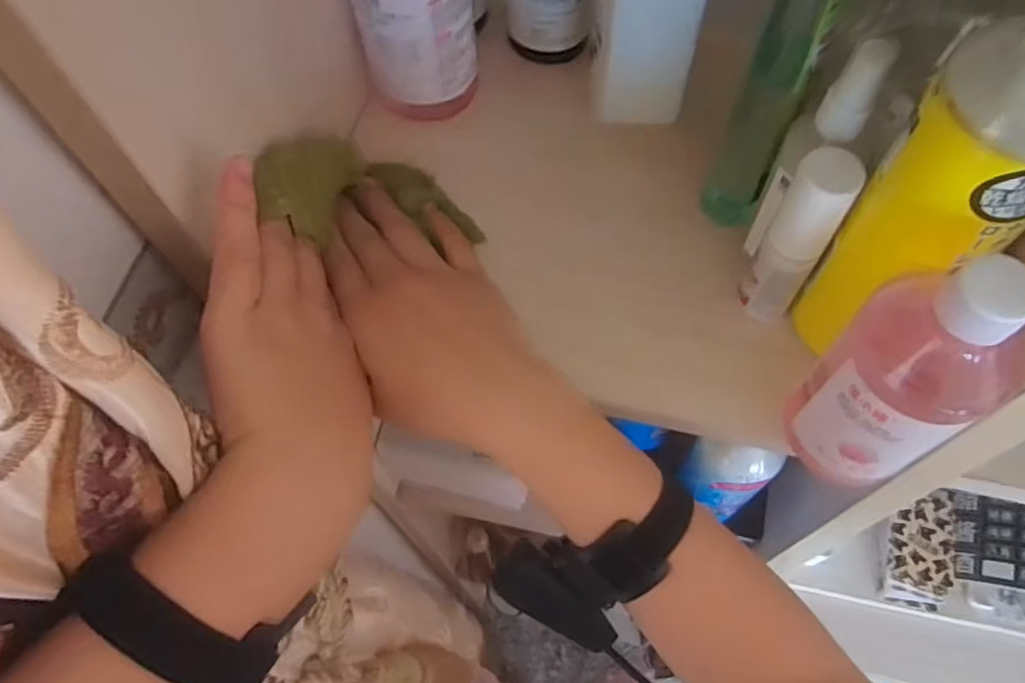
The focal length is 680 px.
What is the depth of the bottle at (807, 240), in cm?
34.2
